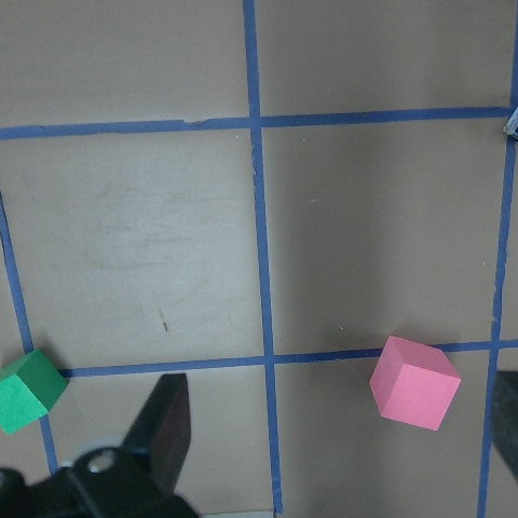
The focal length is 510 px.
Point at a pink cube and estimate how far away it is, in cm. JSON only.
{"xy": [416, 382], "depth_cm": 47.2}
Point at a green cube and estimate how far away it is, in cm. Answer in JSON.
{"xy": [25, 391], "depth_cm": 45.9}
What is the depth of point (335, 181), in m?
0.48
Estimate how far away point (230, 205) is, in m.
0.47
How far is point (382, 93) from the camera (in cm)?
45.5
